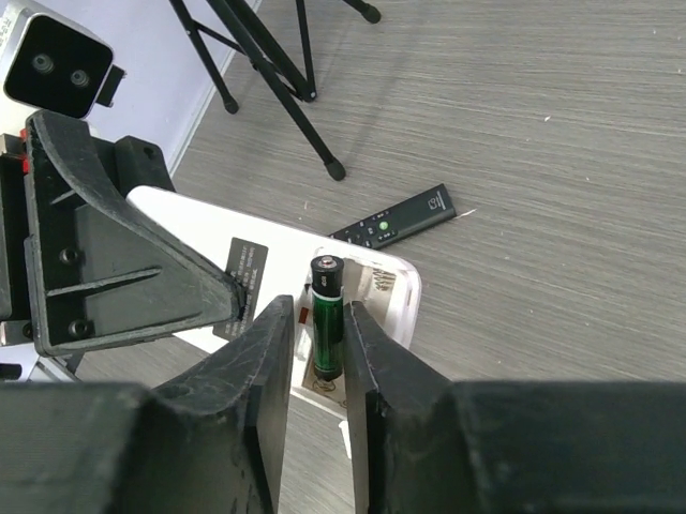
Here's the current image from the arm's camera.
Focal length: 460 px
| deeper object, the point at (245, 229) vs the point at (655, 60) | The point at (655, 60). |
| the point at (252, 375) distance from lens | 9 centimetres. |
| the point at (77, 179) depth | 18 centimetres. |
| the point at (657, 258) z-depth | 39 centimetres. |
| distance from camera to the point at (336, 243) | 15 centimetres. |
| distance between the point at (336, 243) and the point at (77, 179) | 11 centimetres. |
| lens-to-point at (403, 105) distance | 54 centimetres. |
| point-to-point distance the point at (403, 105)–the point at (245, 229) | 42 centimetres. |
